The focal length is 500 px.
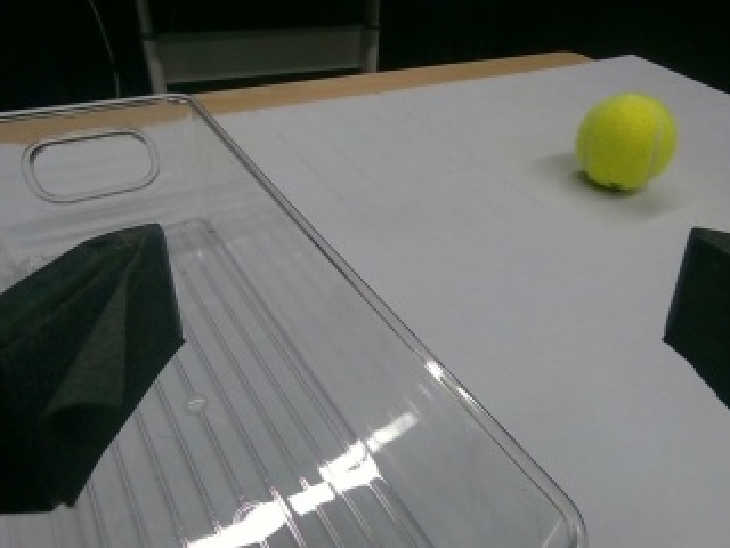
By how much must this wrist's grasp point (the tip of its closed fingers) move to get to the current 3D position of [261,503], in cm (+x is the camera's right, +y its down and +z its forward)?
(-4.8, 8.4, 6.7)

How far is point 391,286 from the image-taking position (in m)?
0.264

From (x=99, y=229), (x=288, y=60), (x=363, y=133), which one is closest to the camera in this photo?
(x=99, y=229)

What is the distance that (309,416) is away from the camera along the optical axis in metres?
0.201

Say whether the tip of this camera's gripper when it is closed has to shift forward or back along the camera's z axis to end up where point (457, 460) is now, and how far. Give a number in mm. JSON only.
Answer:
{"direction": "forward", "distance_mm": 82}

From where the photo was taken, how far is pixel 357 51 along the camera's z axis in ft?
5.761

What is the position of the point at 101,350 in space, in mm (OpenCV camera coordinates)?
(-35, 10, 68)

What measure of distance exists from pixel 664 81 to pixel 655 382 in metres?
0.505

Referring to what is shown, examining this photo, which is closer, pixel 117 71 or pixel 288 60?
pixel 117 71

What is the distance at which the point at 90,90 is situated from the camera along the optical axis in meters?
1.424

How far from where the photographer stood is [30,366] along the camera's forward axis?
2.26 inches

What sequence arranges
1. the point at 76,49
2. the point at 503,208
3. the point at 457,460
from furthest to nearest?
the point at 76,49
the point at 503,208
the point at 457,460

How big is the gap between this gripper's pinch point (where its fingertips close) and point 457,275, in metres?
0.171

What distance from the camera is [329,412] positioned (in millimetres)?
203

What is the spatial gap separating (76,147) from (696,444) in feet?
1.332

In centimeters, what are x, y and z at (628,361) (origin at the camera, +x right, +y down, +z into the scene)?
(12.8, 4.3, 23.1)

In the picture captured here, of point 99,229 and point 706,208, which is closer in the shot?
point 99,229

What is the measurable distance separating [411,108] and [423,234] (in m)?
0.195

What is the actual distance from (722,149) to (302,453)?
0.464m

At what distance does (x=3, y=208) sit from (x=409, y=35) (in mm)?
1644

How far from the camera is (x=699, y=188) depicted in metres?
0.369

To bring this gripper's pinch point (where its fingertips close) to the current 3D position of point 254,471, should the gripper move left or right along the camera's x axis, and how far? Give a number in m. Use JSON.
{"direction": "left", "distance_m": 0.052}

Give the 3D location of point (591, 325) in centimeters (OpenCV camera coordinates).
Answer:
(11.8, 2.7, 24.9)

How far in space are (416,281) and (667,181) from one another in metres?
0.249

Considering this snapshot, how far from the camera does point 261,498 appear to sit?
175 mm

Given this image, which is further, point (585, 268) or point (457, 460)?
point (585, 268)

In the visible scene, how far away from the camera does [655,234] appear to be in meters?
0.317
